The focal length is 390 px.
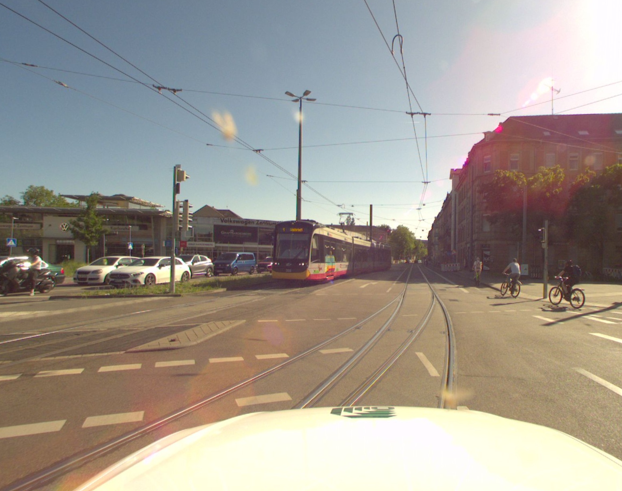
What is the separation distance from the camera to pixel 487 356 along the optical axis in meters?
6.11

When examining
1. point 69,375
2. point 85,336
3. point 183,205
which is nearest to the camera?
point 69,375

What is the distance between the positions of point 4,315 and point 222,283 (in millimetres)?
10974

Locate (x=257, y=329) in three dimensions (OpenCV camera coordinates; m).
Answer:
(-1.14, 1.85, 8.89)

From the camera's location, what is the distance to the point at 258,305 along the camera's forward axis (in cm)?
1323

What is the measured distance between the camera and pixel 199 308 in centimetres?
1276

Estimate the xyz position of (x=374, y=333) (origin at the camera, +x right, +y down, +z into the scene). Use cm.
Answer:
(143, 192, 848)

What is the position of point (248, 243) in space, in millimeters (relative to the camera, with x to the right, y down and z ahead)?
(-9028, -291, 60798)

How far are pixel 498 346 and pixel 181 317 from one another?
7.88 meters

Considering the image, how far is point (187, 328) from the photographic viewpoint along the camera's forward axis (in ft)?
29.7

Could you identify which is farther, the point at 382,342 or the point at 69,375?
the point at 382,342

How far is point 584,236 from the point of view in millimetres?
34740

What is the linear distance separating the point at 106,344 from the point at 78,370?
188 cm

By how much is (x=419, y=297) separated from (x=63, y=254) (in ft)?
191

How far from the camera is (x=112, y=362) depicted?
6.14 m

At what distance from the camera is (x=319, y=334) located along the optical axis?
27.4 ft

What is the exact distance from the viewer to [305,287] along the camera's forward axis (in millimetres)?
20859

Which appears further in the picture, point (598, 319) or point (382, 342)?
point (598, 319)

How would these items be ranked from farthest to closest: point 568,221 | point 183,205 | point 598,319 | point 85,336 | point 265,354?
1. point 568,221
2. point 183,205
3. point 598,319
4. point 85,336
5. point 265,354

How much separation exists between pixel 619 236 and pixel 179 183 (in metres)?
46.6

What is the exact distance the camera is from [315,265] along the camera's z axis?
20.7m

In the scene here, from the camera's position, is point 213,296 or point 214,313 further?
point 213,296

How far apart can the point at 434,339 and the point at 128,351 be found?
18.5 ft
